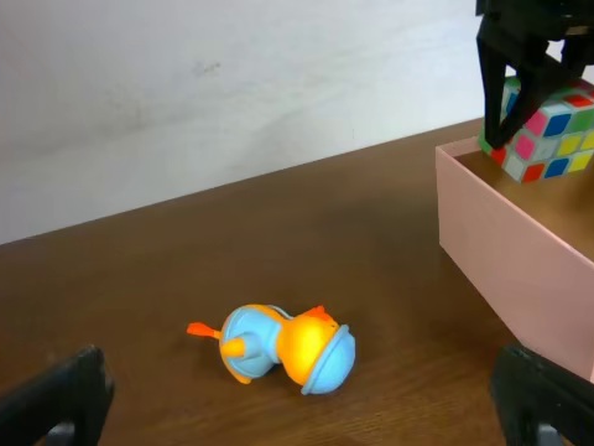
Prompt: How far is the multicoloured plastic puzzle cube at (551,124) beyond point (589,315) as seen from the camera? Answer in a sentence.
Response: It's 6.3 cm farther away.

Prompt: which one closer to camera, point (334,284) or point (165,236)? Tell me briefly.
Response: Point (334,284), it seems.

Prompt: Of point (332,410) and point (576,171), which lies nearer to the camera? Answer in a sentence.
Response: It looks like point (332,410) is nearer.

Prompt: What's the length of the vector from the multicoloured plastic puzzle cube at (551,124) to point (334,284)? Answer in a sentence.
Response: They're about 21.3 cm apart.

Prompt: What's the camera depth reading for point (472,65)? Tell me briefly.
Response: Roughly 58.9 cm.

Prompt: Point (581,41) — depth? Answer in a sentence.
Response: That's 22.5 cm.

